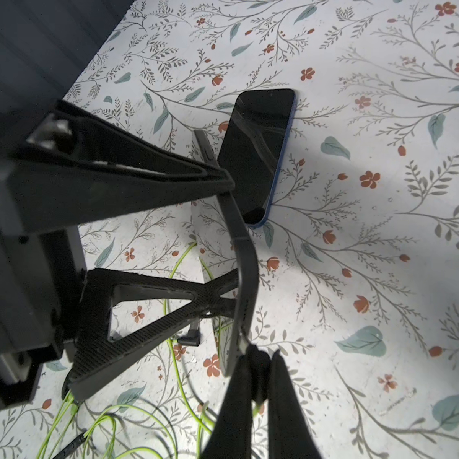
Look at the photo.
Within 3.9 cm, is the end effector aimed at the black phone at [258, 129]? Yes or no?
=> no
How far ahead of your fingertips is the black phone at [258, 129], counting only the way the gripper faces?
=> 220 mm
